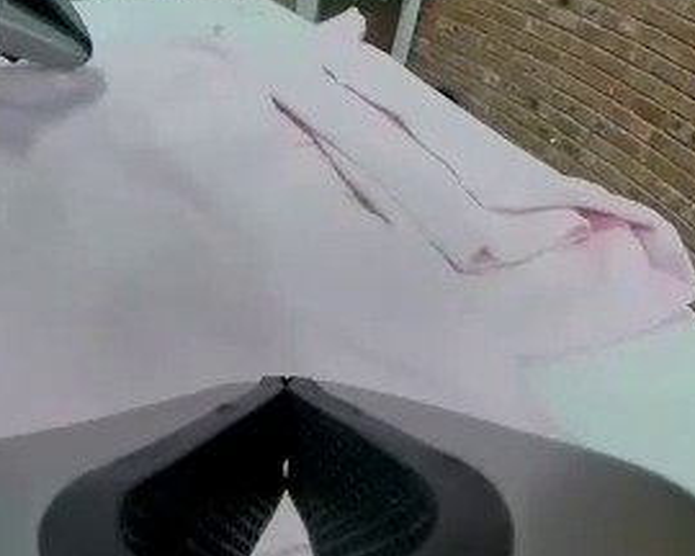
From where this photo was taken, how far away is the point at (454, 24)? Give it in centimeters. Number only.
126.8
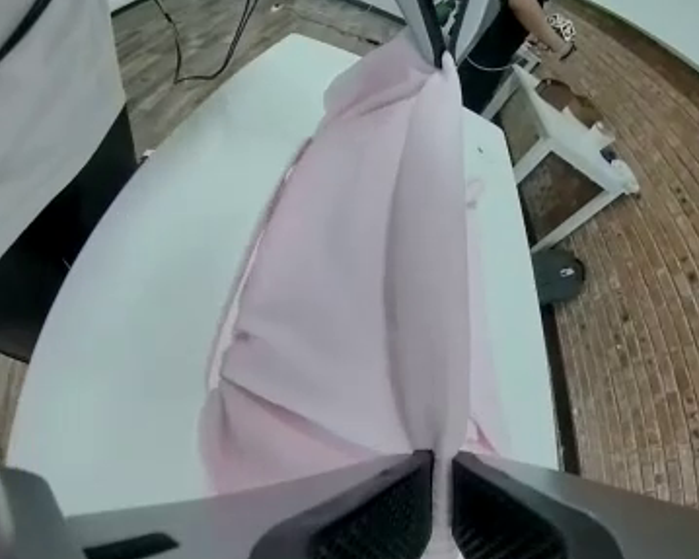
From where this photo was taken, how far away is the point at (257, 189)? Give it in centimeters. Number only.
37.1
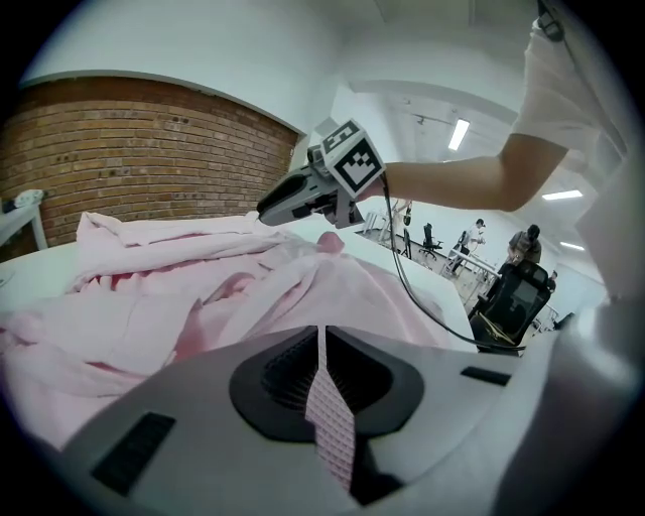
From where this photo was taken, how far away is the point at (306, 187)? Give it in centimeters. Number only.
20.8
